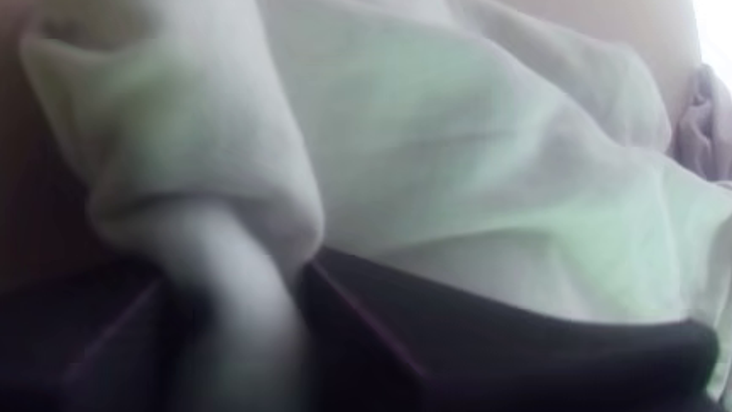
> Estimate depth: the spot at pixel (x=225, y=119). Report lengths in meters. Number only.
0.082
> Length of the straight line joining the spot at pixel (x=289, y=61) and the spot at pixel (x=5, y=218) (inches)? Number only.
2.4
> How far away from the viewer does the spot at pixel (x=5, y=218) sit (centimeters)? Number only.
9.2
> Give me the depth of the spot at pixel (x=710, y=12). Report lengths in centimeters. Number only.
45.0
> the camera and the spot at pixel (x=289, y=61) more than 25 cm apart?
No
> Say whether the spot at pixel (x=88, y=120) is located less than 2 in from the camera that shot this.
No
